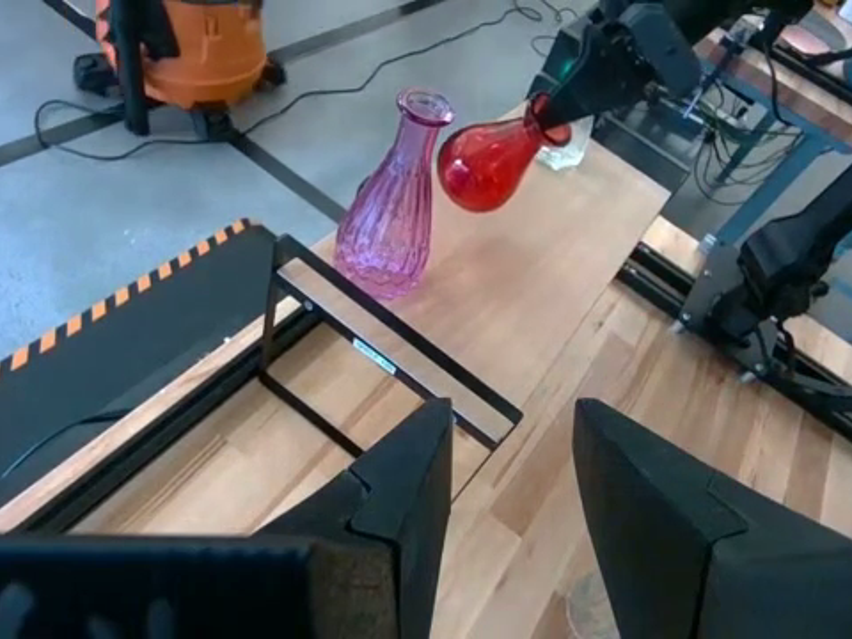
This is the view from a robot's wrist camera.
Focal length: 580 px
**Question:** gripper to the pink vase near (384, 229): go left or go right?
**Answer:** left

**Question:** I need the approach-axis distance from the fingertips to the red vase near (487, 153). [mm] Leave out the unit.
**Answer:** 348

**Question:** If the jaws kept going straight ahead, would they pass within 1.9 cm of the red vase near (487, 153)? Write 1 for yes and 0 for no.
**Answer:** 0

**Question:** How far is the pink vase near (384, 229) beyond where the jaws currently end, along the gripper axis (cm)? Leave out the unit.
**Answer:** 29.4

